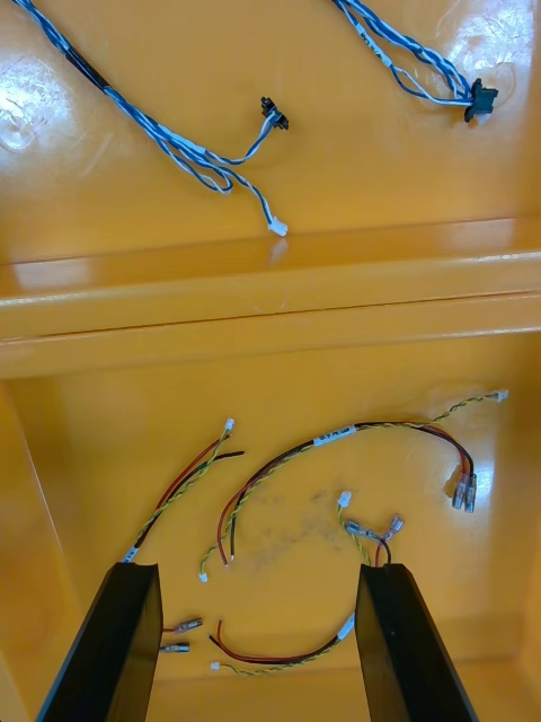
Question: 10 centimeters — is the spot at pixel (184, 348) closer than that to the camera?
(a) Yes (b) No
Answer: (b)

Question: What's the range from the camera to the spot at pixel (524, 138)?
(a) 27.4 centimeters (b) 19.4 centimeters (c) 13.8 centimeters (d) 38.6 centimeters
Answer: (b)

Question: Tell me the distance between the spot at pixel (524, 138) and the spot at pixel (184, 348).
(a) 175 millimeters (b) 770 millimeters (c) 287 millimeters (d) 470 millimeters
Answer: (a)

